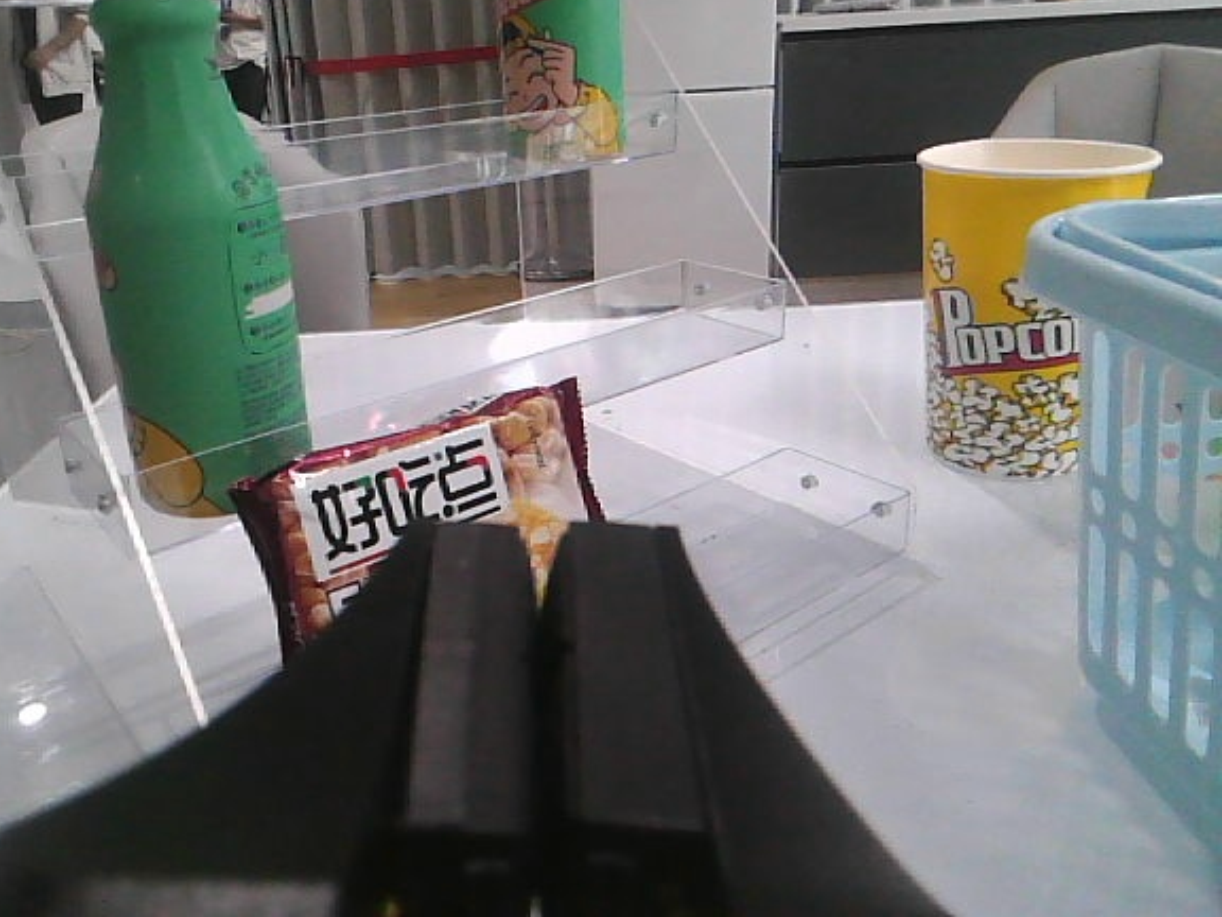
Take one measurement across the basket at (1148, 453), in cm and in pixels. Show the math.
True span ~ 19.7 cm
Edges: (1122, 202), (1122, 744)
Span in the image = 744 - 202 = 542 px
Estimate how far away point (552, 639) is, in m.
0.09
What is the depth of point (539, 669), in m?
0.09
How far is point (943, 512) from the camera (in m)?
0.56
